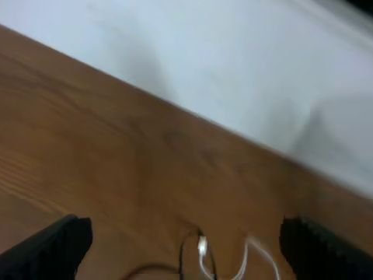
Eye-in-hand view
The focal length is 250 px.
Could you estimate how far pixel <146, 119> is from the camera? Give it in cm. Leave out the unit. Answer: 63.2
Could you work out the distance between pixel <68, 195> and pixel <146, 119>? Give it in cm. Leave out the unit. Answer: 25.0
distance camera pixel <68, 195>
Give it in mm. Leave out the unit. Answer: 491
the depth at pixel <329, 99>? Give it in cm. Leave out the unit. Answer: 53.8
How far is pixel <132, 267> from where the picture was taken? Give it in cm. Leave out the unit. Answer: 47.3
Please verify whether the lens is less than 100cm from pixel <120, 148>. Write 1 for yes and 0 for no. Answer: 1
